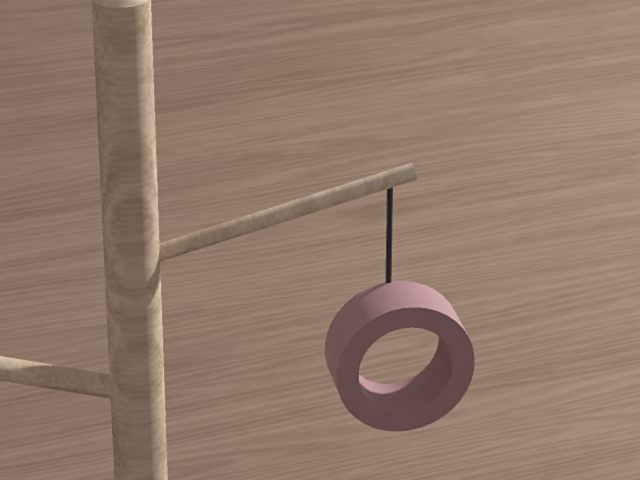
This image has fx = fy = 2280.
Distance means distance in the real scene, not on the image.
The Euclidean distance from the spot at x=147, y=292 to the spot at x=336, y=103 measures 2.7 feet.
Measured from the camera, the spot at x=103, y=342 is 4.1 feet away.
The spot at x=92, y=284 sits 4.3 feet from the camera.
As the crow flies, the spot at x=353, y=251 to the spot at x=47, y=408 is 0.8 feet.
The spot at x=92, y=284 lies at a distance from the spot at x=103, y=342 of about 0.2 feet.
Depth-wise, the spot at x=353, y=251 exceeds the spot at x=147, y=292 by 2.0 feet.
The range from the camera to the spot at x=47, y=408 is 3.9 feet.
Looking through the camera, the spot at x=148, y=391 is about 2.5 feet away.
